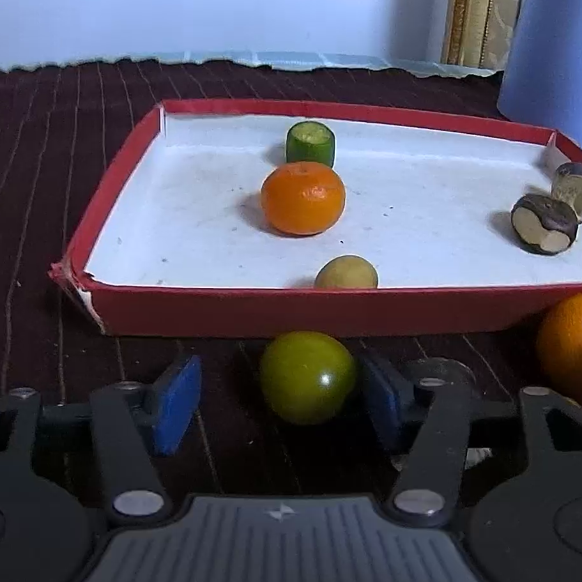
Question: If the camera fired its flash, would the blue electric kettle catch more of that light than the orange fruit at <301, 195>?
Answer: No

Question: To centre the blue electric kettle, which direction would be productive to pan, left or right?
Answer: Right

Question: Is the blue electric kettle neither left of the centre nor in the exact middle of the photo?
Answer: Yes

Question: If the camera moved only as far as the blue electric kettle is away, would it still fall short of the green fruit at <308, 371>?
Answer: No

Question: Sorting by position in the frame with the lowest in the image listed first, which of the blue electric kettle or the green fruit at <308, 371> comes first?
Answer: The green fruit

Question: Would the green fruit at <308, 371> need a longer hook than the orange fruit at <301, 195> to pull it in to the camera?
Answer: No

